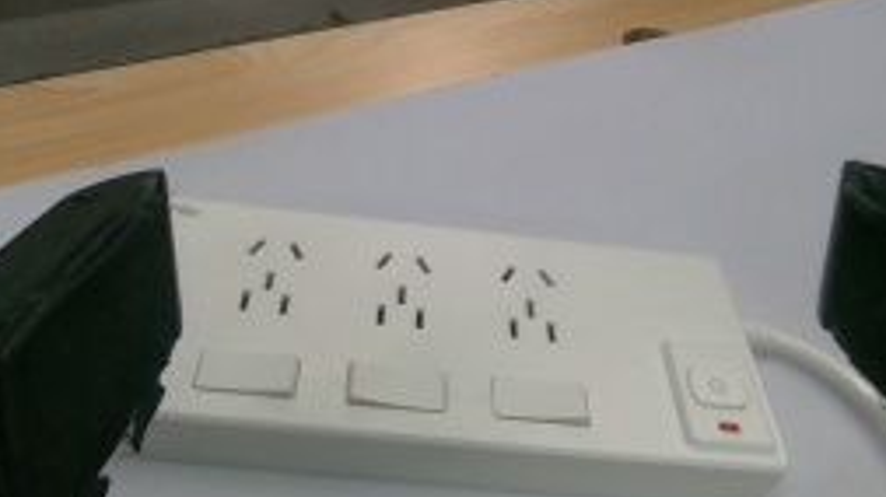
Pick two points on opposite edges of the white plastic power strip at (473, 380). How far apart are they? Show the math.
Real span ≈ 8.7 cm
Edges: (461, 485), (490, 235)
Apparent span = √((490 − 461)² + (485 − 235)²) = 252 px
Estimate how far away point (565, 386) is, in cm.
23.5
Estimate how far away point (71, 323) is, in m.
0.070
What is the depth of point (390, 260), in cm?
26.6
